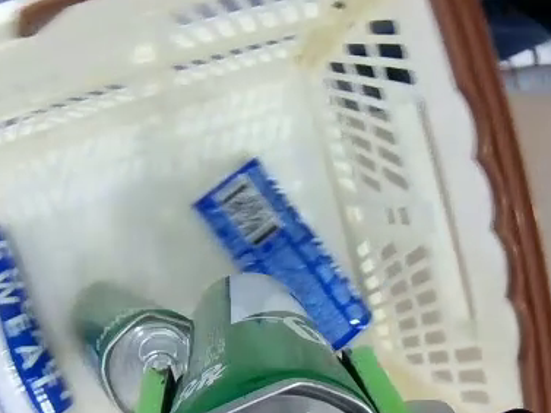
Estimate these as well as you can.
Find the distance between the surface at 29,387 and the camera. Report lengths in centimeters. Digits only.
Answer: 28.7
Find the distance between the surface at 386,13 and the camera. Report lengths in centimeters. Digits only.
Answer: 22.0
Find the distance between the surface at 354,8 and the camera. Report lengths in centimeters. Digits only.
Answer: 25.2
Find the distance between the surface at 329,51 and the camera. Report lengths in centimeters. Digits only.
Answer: 30.9
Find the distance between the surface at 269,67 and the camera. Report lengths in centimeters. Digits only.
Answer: 35.7
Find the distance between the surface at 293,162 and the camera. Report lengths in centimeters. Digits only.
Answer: 36.3
